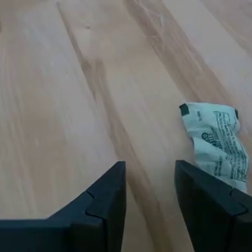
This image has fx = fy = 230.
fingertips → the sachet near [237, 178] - 0.04 m
